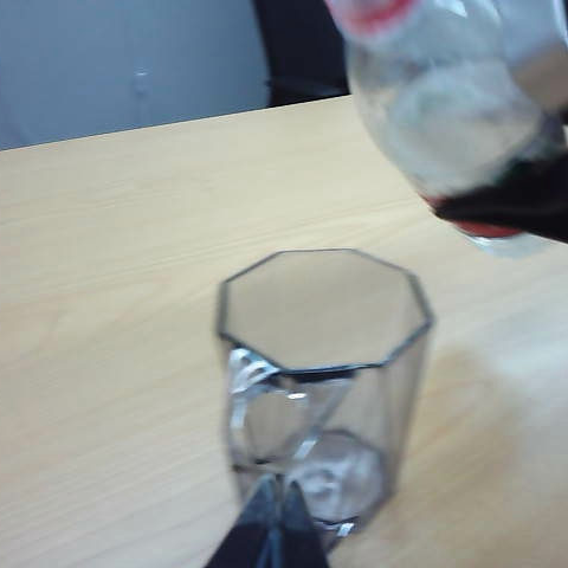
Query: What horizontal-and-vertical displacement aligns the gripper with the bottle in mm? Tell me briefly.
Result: Shift it 48 mm right and 41 mm up.
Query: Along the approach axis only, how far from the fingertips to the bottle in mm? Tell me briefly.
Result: Something like 141 mm.
